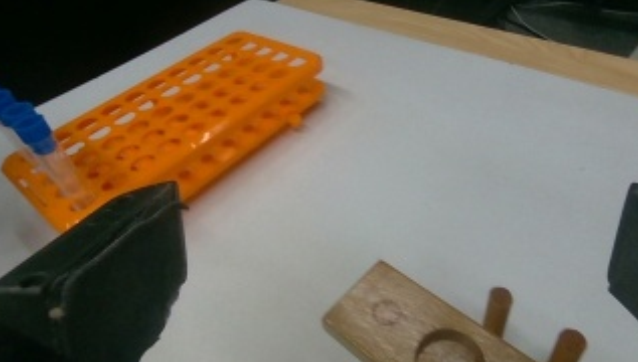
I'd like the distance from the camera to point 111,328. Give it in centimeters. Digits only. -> 6.7
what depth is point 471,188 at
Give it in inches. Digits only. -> 12.2
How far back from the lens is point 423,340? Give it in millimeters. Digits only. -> 153
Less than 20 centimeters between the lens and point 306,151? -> no
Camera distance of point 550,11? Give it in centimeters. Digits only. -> 177.3
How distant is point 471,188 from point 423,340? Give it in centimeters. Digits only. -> 18.2
